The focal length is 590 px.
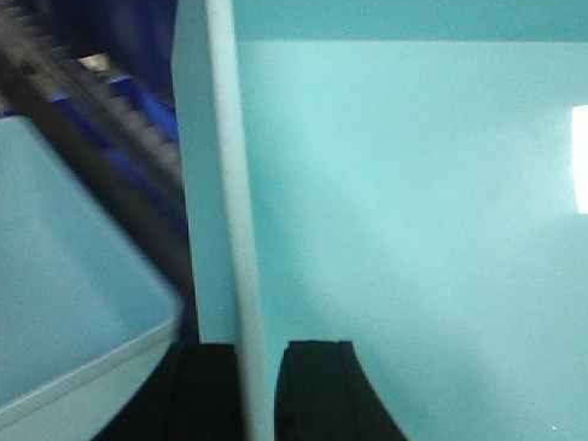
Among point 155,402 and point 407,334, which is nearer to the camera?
point 155,402

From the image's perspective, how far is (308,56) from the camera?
21.0 cm

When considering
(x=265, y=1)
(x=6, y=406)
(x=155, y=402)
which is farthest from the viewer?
(x=6, y=406)

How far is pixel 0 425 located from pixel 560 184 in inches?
10.99

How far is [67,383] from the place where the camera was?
307mm

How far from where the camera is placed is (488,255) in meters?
0.22

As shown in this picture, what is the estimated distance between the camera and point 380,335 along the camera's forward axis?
0.670 ft

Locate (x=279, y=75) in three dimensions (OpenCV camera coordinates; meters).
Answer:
(-0.005, -0.050, 0.206)

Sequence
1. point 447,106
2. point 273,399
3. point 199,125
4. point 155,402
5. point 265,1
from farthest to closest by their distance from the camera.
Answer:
point 447,106 → point 265,1 → point 199,125 → point 273,399 → point 155,402

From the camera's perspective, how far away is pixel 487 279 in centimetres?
22.1

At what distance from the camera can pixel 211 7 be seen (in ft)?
0.38

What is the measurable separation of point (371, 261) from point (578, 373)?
0.09 metres

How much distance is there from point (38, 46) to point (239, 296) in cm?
73.9

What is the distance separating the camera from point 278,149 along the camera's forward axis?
0.661 feet

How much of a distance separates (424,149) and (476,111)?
0.088ft

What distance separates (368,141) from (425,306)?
0.199ft

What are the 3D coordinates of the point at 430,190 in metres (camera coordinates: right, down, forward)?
(0.049, -0.011, 0.219)

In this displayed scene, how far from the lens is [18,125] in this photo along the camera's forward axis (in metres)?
0.46

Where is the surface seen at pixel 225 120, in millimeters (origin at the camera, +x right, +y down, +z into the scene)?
(-13, -19, 113)

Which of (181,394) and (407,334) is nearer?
(181,394)

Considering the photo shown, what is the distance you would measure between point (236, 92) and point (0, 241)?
44.7cm

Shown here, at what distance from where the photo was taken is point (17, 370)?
1.391 feet

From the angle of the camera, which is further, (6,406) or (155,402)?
(6,406)
